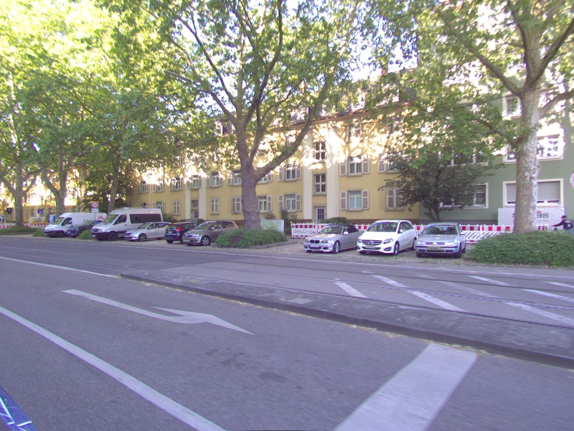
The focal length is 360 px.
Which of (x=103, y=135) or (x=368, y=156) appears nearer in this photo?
(x=103, y=135)

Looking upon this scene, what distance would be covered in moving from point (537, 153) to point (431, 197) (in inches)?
271

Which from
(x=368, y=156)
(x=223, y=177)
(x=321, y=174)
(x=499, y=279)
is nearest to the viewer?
(x=499, y=279)

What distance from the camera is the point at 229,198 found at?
39.1 meters

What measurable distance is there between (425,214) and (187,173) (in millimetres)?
27850

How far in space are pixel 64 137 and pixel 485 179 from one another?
1163 inches

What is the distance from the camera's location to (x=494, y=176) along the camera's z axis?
80.5 ft

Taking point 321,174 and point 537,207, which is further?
point 321,174

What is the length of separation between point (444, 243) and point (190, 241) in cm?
1438

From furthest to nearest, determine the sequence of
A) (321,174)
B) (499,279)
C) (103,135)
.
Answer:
(321,174)
(103,135)
(499,279)

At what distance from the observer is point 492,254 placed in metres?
13.3

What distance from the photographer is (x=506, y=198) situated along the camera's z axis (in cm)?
2427

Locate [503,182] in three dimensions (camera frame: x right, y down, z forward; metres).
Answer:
(14.37, -2.13, 24.13)

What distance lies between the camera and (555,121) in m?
22.6

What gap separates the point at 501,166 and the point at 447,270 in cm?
1549

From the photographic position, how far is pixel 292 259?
14.2 meters

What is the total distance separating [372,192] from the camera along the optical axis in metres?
29.8

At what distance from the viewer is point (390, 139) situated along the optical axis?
95.2ft

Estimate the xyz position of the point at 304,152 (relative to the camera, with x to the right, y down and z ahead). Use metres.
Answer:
(1.58, -5.72, 33.51)

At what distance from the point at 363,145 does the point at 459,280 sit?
22954 millimetres

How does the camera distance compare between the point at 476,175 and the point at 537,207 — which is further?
the point at 476,175

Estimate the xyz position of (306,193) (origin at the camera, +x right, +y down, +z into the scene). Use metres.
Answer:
(1.79, -1.97, 33.26)

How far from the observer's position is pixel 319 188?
32649 millimetres
